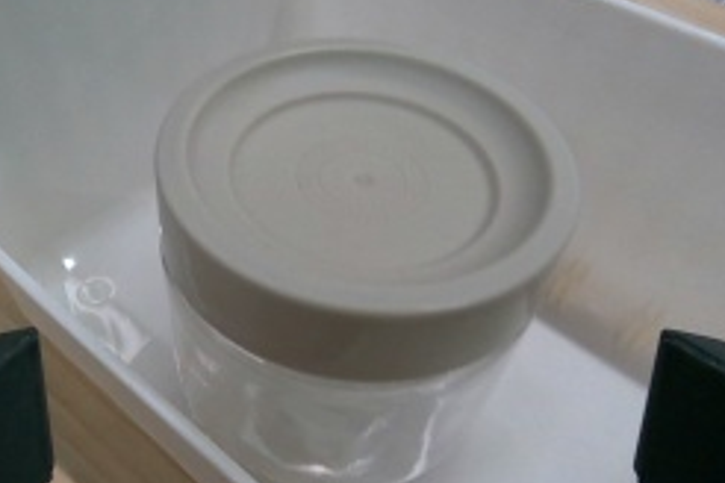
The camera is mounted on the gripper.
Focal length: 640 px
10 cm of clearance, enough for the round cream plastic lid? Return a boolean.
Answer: true
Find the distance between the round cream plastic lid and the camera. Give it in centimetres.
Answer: 12.5
